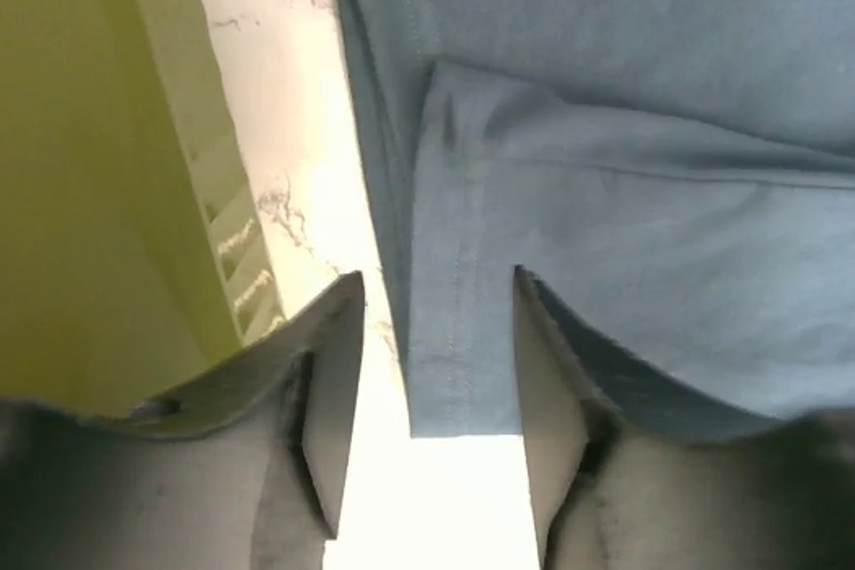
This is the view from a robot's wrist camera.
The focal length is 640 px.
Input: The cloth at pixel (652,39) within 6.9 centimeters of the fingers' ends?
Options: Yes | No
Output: No
